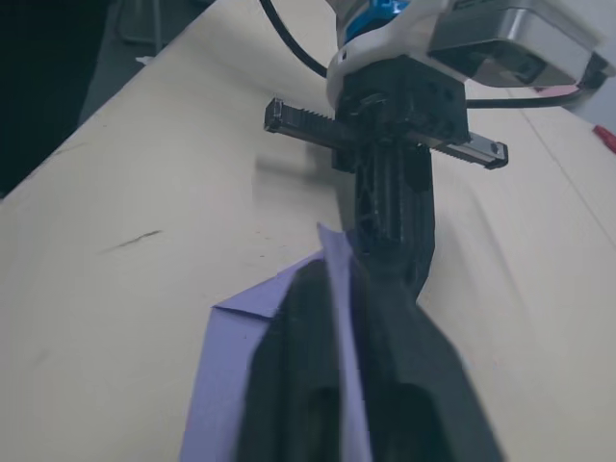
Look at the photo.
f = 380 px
estimated depth of pixel (x=197, y=39) (inches): 8.9
pixel (x=557, y=158) z distance from camera (inches): 15.9
dist pixel (x=204, y=29) to pixel (x=273, y=144) (inches): 4.1
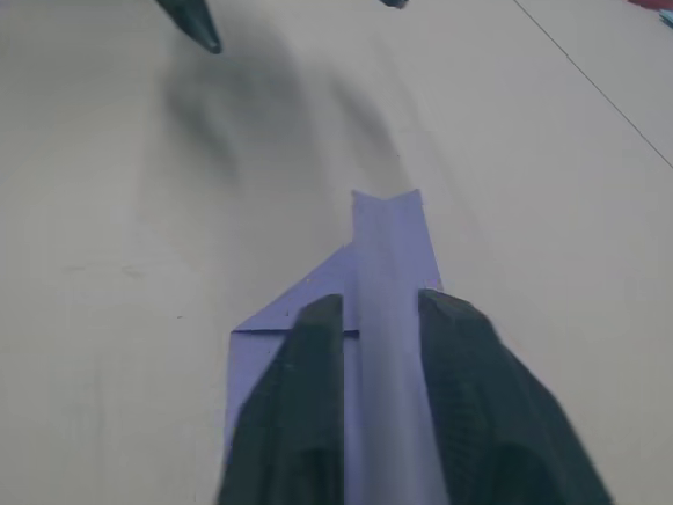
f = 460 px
estimated depth of pixel (x=370, y=140) (inches): 8.2
pixel (x=190, y=453) z distance from camera (inches): 4.4
dist pixel (x=184, y=387) to pixel (x=250, y=200) (inches): 2.9
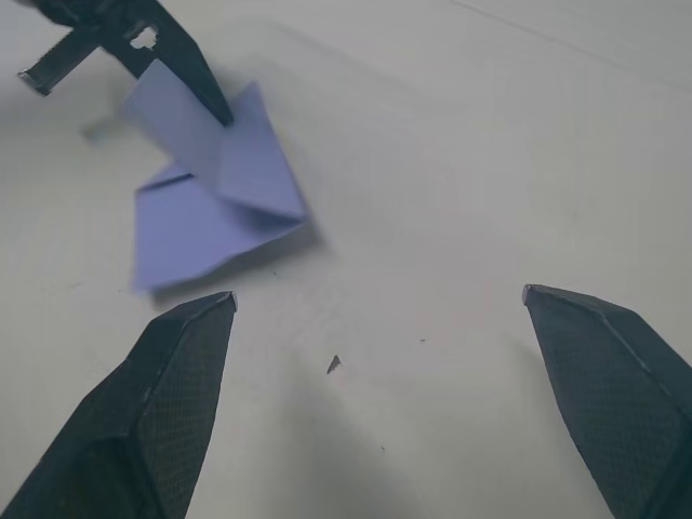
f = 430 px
estimated depth of pixel (x=580, y=428) (inches): 3.1
pixel (x=171, y=200) z distance from camera (inches): 8.2
dist pixel (x=314, y=425) to pixel (x=390, y=436) (inches): 1.0
